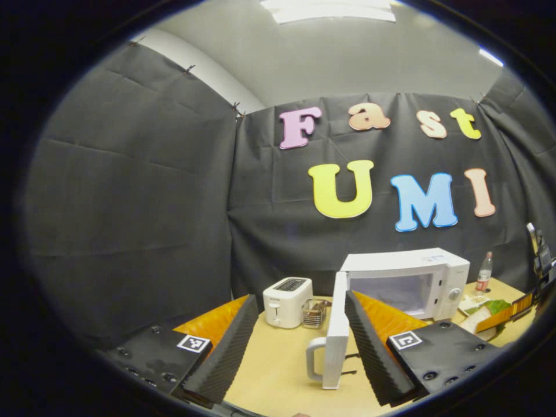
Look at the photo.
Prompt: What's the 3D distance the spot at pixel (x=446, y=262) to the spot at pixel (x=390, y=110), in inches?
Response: 42.5 inches

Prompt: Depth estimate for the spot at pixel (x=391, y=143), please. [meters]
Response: 0.862 meters

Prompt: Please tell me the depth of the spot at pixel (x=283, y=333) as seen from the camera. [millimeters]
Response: 545 millimeters

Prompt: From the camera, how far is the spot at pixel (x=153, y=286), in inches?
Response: 23.5 inches

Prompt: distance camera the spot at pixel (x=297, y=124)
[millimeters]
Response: 1132 millimeters

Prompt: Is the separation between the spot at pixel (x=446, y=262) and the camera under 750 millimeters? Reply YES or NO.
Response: YES

